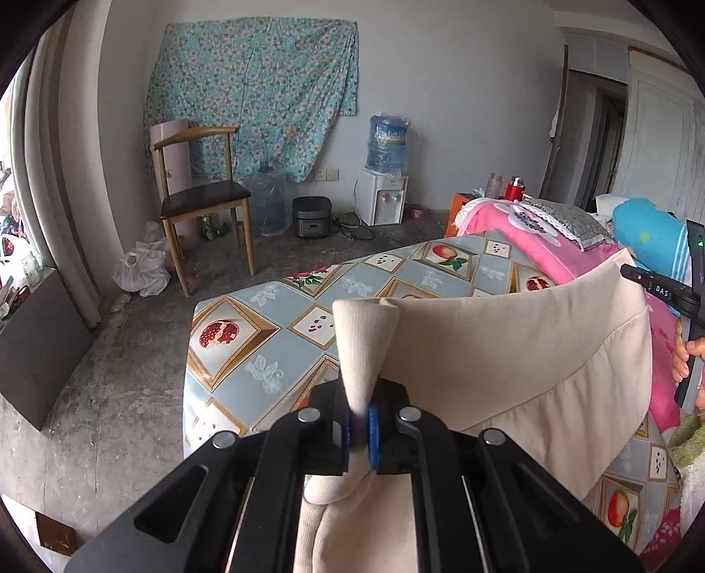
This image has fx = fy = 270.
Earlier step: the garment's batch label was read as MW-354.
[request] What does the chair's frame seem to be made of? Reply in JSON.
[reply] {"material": "wood"}
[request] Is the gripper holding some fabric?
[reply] Yes, the gripper is holding a piece of cream fabric.
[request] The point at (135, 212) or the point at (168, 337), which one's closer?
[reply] The point at (168, 337) is closer to the camera.
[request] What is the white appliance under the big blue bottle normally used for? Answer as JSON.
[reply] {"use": "dispensing drinking water"}
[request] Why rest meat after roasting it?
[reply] To help it keep its juices
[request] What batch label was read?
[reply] MW-354
